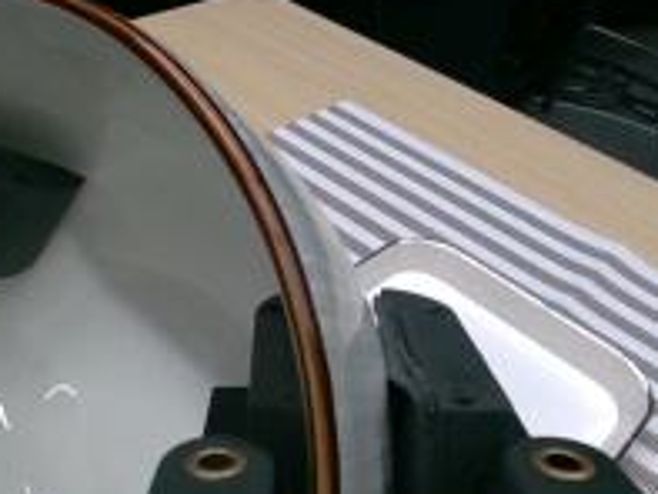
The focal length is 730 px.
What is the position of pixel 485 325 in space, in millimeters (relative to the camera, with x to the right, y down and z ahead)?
(81, 41, 382)

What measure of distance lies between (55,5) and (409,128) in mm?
463

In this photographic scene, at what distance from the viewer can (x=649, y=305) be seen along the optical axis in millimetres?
424

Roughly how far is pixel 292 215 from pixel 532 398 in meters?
0.295

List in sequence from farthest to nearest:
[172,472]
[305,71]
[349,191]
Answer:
[305,71] → [349,191] → [172,472]

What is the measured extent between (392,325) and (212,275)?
0.045 meters

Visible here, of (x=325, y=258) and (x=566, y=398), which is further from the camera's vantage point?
(x=566, y=398)

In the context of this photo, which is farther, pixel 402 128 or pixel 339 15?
pixel 339 15

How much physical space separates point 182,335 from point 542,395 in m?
0.255

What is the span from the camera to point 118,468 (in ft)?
0.472

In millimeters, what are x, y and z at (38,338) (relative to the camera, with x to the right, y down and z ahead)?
(-65, 20, 156)

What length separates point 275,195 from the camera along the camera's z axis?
0.079 meters

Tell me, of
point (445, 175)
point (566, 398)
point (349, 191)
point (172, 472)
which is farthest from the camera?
point (445, 175)

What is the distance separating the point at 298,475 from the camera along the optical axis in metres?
0.074

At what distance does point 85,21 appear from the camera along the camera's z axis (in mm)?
91

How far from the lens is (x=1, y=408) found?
0.512ft

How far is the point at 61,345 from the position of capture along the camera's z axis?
15.5cm

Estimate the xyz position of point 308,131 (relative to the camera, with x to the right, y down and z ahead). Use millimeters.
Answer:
(-15, -79, 508)

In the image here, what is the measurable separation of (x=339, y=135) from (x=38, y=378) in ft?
1.240

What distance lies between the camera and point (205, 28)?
613 mm

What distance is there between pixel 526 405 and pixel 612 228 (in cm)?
18.5

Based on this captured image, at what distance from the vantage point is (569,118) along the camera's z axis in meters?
2.030

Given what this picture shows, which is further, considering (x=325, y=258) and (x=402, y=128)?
(x=402, y=128)
